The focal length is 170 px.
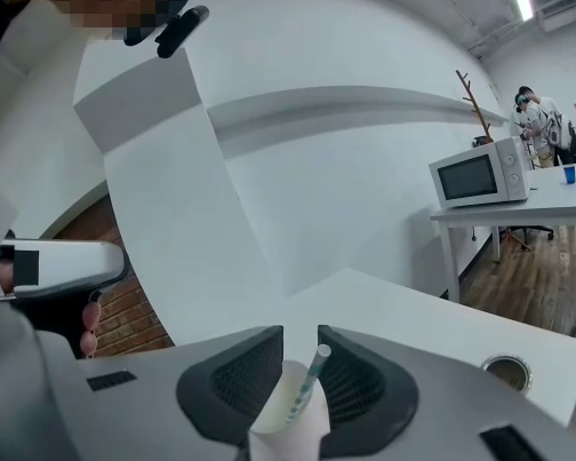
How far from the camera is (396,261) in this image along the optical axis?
822 millimetres

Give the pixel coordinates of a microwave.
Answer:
[480,173]

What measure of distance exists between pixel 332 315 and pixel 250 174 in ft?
1.915

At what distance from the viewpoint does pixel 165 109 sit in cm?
43.3

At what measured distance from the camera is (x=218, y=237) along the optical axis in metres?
0.488

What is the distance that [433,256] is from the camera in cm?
89.7

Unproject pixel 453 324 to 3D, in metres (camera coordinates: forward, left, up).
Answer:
(0.174, -0.249, -0.140)

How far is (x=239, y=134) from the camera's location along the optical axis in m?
0.672

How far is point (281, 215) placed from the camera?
2.296 feet

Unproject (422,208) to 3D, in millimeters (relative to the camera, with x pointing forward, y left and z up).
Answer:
(876, -811, 142)

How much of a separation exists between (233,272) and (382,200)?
0.768 meters

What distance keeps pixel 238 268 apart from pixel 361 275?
0.362 meters

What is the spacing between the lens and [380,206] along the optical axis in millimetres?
804

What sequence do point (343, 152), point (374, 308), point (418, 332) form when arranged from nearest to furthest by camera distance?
1. point (418, 332)
2. point (374, 308)
3. point (343, 152)

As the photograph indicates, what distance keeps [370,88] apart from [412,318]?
0.983 meters

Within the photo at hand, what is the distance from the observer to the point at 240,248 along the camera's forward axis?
500 mm

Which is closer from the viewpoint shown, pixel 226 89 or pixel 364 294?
pixel 364 294

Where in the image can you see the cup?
[293, 427]
